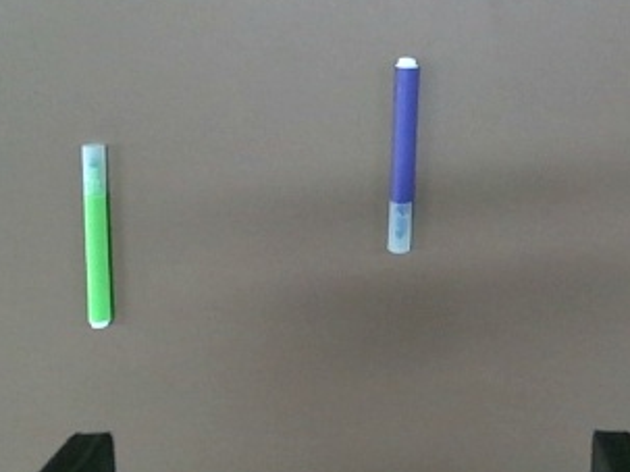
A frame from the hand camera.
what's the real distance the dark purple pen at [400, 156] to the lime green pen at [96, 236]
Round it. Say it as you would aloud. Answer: nine inches
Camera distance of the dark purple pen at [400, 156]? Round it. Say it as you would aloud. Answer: twenty-one inches
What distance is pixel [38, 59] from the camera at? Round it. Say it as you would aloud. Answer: twenty-two inches
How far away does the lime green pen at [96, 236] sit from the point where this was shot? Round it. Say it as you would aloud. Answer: twenty-three inches
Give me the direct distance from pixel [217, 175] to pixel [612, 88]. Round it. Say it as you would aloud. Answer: eleven inches
